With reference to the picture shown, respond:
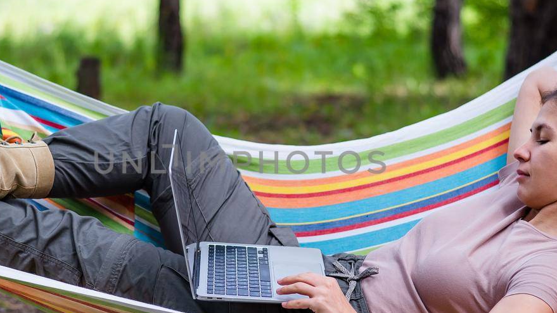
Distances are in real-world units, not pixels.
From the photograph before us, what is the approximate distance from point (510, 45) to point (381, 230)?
2.37 meters

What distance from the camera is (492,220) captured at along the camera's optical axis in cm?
162

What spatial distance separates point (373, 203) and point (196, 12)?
8.85 meters

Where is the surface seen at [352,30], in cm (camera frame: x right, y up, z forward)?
(88, 149, 944)

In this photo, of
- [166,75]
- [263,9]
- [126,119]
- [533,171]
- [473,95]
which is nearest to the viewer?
[533,171]

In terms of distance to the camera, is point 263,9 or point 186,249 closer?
point 186,249

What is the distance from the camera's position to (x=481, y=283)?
1459 mm

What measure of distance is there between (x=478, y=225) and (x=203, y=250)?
0.56 metres

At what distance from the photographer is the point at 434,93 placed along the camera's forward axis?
576 cm

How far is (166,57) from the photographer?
6.88 metres

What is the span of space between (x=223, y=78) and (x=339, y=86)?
105cm

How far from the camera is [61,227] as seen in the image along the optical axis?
1.62 m

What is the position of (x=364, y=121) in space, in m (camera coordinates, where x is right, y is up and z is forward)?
(0.54, 0.22, 5.03)

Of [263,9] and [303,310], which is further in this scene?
[263,9]

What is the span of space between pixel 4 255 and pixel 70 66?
603 centimetres

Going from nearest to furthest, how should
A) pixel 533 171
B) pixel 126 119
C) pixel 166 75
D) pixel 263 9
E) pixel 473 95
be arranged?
pixel 533 171 < pixel 126 119 < pixel 473 95 < pixel 166 75 < pixel 263 9

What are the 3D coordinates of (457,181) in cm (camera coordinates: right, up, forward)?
(45, -6, 203)

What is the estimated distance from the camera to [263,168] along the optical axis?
2116mm

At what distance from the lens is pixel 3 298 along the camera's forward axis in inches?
104

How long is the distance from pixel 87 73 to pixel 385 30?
470 centimetres

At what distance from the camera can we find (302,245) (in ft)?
6.57

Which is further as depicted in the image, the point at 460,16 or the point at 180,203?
the point at 460,16

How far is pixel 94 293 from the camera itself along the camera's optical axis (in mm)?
1354
